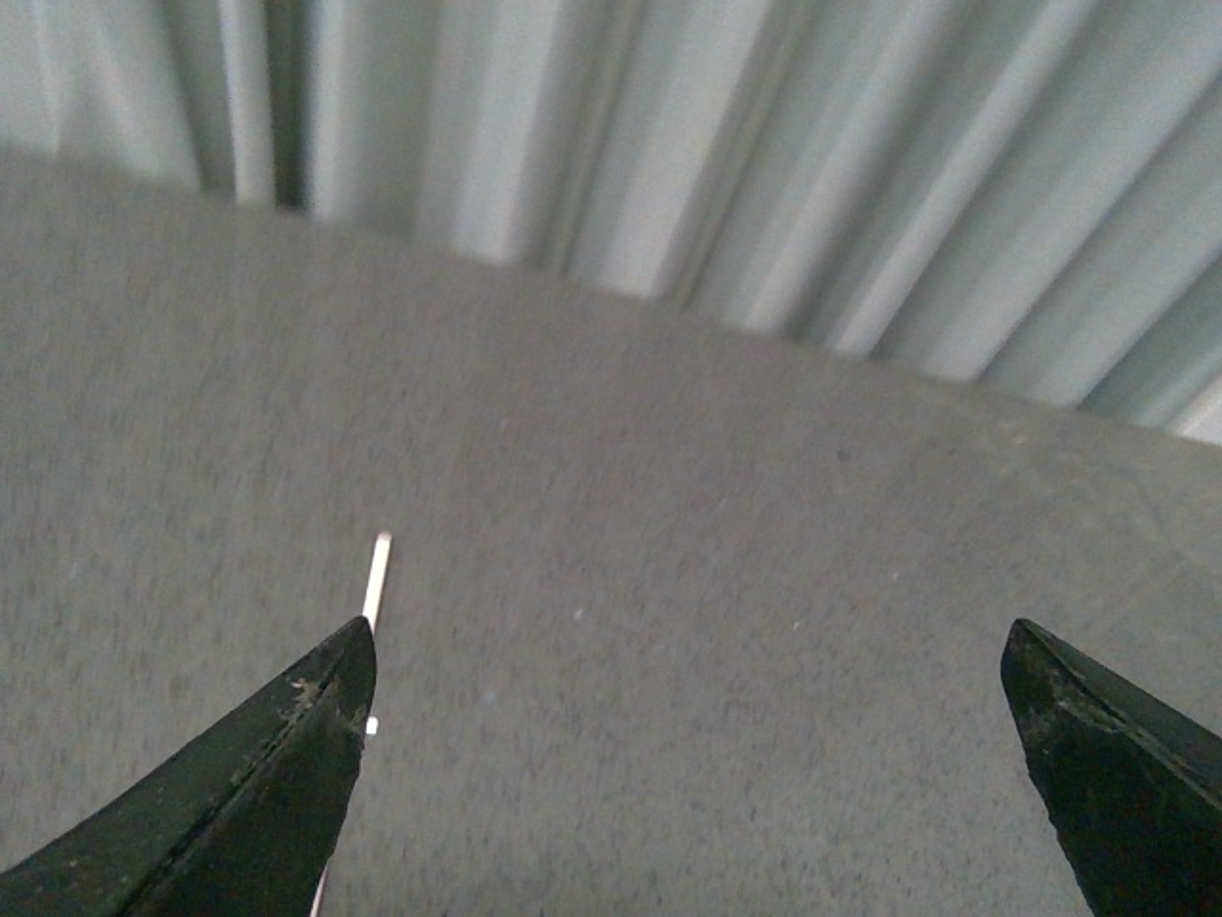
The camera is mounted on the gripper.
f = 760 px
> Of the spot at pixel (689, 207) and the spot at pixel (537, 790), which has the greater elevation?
The spot at pixel (689, 207).
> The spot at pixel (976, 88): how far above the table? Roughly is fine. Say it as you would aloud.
Twenty-three centimetres.
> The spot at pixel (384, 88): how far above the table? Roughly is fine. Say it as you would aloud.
Ten centimetres.
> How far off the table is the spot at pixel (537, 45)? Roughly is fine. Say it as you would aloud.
Seventeen centimetres.
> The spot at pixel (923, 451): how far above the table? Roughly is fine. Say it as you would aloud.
Zero centimetres.
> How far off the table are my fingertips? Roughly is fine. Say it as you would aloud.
Twenty-five centimetres.
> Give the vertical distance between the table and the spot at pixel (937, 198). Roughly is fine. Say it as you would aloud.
Sixteen centimetres.
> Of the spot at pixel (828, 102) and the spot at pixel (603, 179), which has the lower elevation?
The spot at pixel (603, 179).
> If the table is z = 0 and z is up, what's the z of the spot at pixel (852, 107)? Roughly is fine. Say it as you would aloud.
Nineteen centimetres.
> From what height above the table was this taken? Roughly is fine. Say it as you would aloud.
Thirty-three centimetres.
